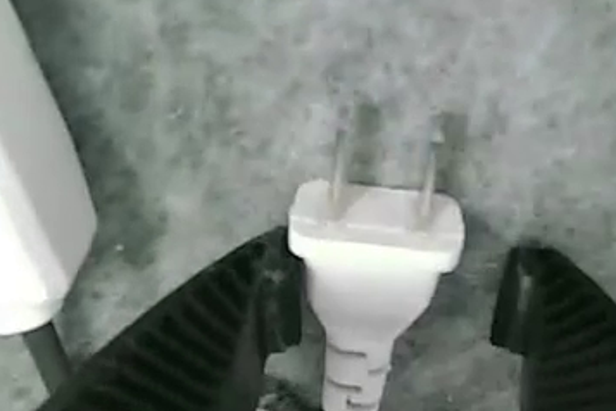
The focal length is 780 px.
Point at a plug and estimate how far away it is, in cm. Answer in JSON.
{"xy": [375, 244], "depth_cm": 10.5}
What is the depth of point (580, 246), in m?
0.12
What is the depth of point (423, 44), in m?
0.11
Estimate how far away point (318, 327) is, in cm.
12.5
